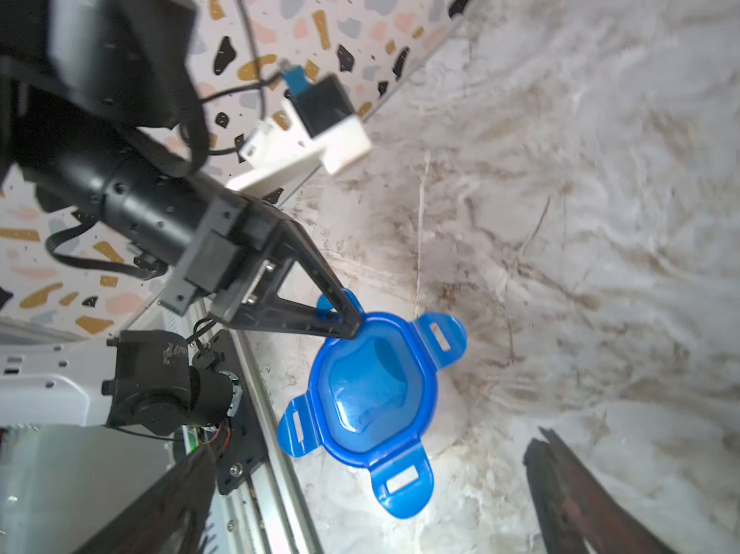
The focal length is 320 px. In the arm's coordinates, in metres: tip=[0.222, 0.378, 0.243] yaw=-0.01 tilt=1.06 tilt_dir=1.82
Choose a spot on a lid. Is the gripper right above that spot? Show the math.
Lid: at (373, 386)
Where the gripper would land: (483, 477)
Error right in the picture ≈ -0.036 m
Error up in the picture ≈ 0.042 m
Picture right, in the arm's axes = (cos(yaw), sin(yaw)) = (cos(-0.01), sin(-0.01)) = (1.000, -0.010)
Picture up, in the arm's axes = (-sin(yaw), cos(yaw)) = (0.010, 1.000)
Move = error right × picture right + error up × picture up = -0.036 × (1.000, -0.010) + 0.042 × (0.010, 1.000) = (-0.036, 0.042) m
Target = tip + move = (0.222, 0.378) + (-0.036, 0.042) = (0.186, 0.420) m
Length of the move = √((-0.036)² + 0.042²) = 0.055 m
Lined up (within 0.02 m)? 0.055 ≥ 0.02, so no
